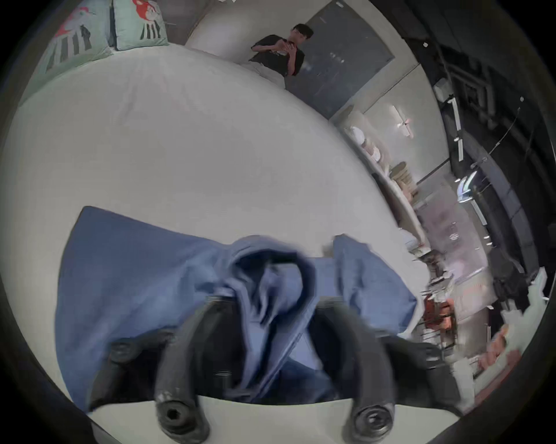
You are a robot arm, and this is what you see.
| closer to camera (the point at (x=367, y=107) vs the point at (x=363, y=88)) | the point at (x=363, y=88) |
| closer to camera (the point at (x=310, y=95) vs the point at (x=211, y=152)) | the point at (x=211, y=152) |
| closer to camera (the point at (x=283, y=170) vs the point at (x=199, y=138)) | the point at (x=199, y=138) |
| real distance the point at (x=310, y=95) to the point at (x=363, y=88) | 101 cm |
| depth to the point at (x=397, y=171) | 356 cm |
